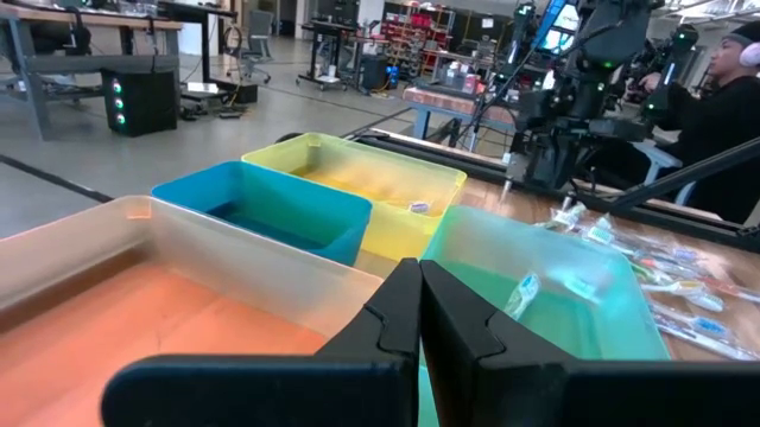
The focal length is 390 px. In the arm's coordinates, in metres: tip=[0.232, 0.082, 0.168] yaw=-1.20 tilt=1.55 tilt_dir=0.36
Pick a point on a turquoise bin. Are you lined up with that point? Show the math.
Turquoise bin: pixel (577, 324)
Spot straight below the gripper: below the picture
Offset right in the picture: about 0.217 m
Offset up in the picture: about 0.232 m
Picture right, in the arm's axes = (cos(yaw), sin(yaw)) = (cos(-1.20), sin(-1.20)) = (0.362, -0.932)
Picture up, in the arm's axes = (-sin(yaw), cos(yaw)) = (0.932, 0.362)
Move = offset right * picture right + offset up * picture up = 0.217 * (0.362, -0.932) + 0.232 * (0.932, 0.362) = (0.295, -0.118) m
Goal = tip + move = (0.232, 0.082) + (0.295, -0.118) = (0.527, -0.036) m
Length of the move = sqrt(0.295^2 + (-0.118)^2) = 0.318 m
Lined up (within 0.02 m)? 0.318 >= 0.02, so no
